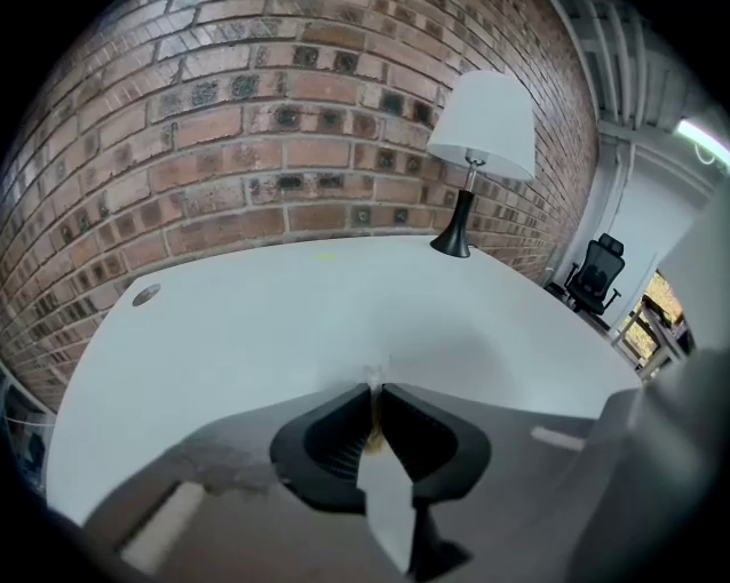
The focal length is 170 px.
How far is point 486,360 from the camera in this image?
0.135 meters

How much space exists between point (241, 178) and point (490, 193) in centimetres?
68.2

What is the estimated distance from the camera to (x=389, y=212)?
1.239 ft

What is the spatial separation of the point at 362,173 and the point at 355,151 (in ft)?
0.144

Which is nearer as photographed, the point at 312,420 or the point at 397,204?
the point at 312,420

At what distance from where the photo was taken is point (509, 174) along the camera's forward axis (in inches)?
9.85

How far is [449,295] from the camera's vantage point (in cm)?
21.9

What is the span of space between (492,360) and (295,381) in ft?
0.573

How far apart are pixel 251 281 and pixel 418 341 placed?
0.722 feet

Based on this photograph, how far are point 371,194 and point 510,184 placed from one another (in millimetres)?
585

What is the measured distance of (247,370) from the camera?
11.4 centimetres

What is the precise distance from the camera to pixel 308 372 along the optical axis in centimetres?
12.1

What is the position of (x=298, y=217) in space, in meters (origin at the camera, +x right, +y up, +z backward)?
(-0.129, 0.143, -0.309)

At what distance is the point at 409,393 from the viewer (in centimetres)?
9.2

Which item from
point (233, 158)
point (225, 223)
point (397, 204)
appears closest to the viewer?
point (233, 158)

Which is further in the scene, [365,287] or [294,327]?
[365,287]

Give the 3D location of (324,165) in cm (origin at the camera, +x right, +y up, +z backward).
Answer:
(-7.5, 23.1, -27.3)

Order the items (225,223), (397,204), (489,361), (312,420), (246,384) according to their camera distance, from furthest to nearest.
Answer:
(397,204) → (225,223) → (489,361) → (246,384) → (312,420)

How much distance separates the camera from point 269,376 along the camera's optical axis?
0.372 ft

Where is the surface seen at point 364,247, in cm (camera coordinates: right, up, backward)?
(-0.1, 8.5, -33.0)

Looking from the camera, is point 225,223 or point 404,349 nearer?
point 404,349

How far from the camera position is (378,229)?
392mm

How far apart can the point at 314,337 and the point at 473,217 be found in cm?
60.1
